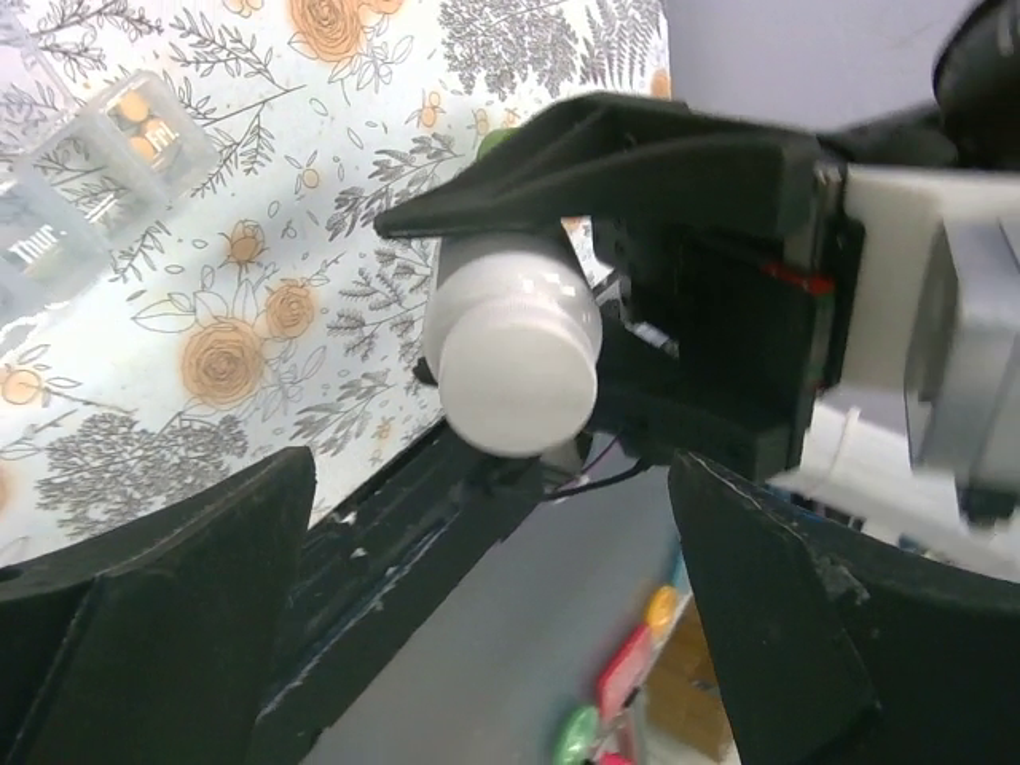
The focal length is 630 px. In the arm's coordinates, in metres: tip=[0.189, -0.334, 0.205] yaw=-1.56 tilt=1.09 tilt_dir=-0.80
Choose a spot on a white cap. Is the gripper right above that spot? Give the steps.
White cap: pixel (518, 383)
Where the gripper would land: (135, 373)
Offset right in the picture ~ 0.008 m
Offset up in the picture ~ 0.019 m
Picture right, in the arm's axes = (cos(yaw), sin(yaw)) = (cos(-1.56), sin(-1.56)) = (0.011, -1.000)
Picture up, in the arm's axes = (-sin(yaw), cos(yaw)) = (1.000, 0.011)
Move = offset right * picture right + offset up * picture up = 0.008 * (0.011, -1.000) + 0.019 * (1.000, 0.011) = (0.019, -0.008) m
New position = tip + move = (0.189, -0.334) + (0.019, -0.008) = (0.208, -0.342) m
Distance to move = sqrt(0.019**2 + (-0.008)**2) = 0.021 m
Lined up (within 0.02 m)? 0.021 >= 0.02, so no
